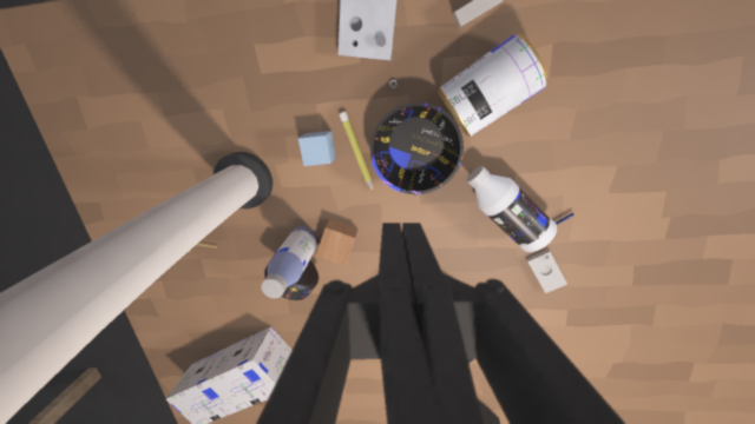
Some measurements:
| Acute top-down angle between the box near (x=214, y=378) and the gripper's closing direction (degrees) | 32 deg |
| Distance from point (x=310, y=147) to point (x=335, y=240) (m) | 0.151 m |
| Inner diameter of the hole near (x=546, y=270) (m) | 0.018 m |
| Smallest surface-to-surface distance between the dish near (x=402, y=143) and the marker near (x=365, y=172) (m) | 0.029 m |
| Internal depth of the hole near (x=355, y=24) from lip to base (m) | 0.015 m |
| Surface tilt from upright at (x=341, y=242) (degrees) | 90 deg |
